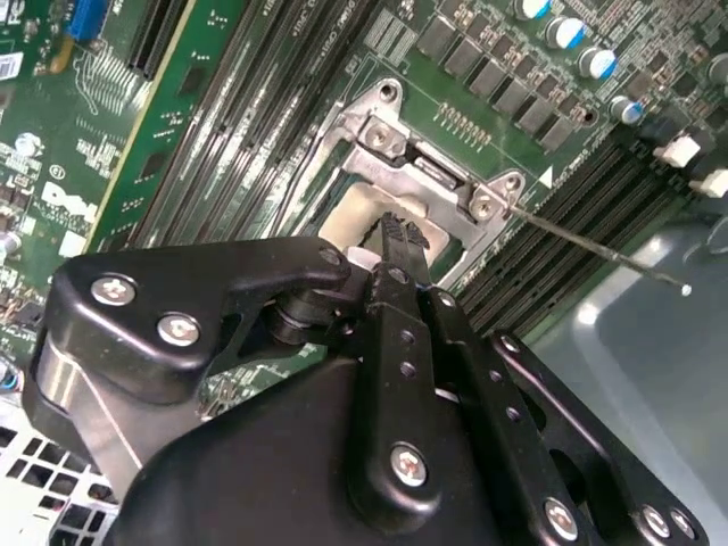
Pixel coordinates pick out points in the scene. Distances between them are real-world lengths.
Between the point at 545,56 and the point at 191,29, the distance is 4.1 inches.
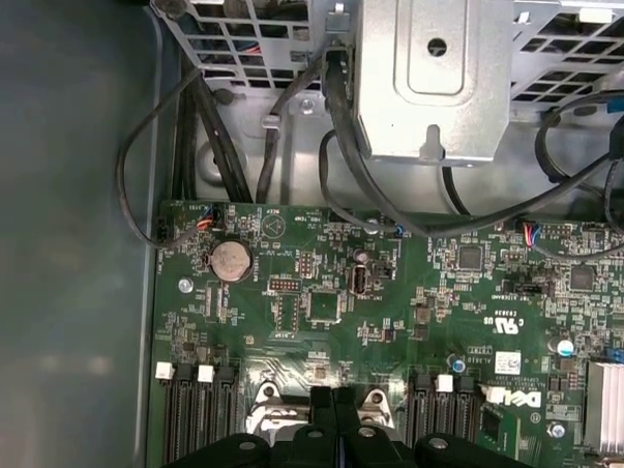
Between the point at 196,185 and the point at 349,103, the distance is 4.7 inches.
